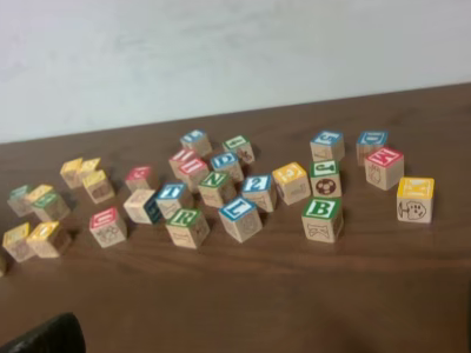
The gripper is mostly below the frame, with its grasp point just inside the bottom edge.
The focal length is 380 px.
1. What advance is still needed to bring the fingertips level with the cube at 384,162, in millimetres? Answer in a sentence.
The approach-axis offset between the TCP and the cube at 384,162 is 304 mm.
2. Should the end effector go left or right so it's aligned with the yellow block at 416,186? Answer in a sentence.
The yellow block at 416,186 is positioned to the gripper's right.
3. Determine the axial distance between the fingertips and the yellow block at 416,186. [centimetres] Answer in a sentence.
Only counting the approach direction, the yellow block at 416,186 is forward of the fingertip plane by 25.7 cm.
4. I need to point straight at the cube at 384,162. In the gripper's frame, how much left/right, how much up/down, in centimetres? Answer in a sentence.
To line the gripper up with the cube at 384,162 in its own frame, it should move 11.9 cm right and 5.6 cm down.
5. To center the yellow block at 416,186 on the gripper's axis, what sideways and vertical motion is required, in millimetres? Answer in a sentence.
The alignment correction needed for the yellow block at 416,186 in the gripper's own frame is 136 mm right and 63 mm down.
